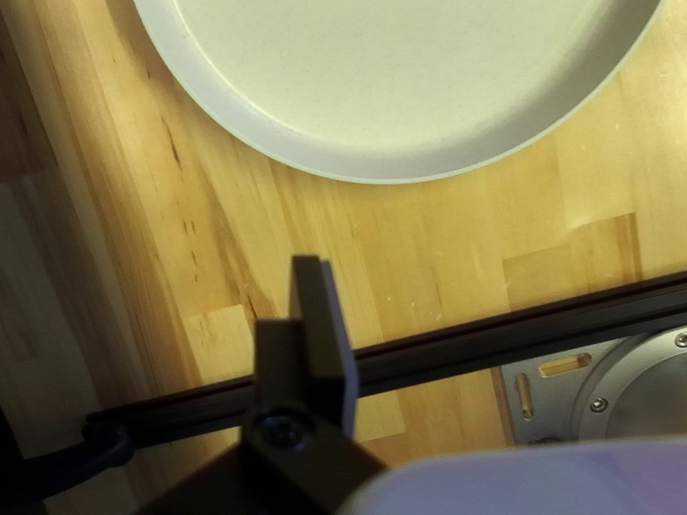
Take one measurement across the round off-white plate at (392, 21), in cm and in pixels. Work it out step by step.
True span ≈ 22.4 cm
Edge pixels: (149, 32), (643, 32)
Apparent span = 643 − 149 = 494 px
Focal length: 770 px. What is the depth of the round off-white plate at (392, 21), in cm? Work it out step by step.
Depth = focal length × true span / apparent span = 770 × 22.4 / 494 = 34.9 cm
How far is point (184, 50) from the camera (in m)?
0.359
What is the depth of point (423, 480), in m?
0.076
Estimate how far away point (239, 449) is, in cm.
10.4
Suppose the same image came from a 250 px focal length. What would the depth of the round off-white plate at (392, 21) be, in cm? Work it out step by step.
Depth = focal length × true span / apparent span = 250 × 22.4 / 494 = 11.3 cm
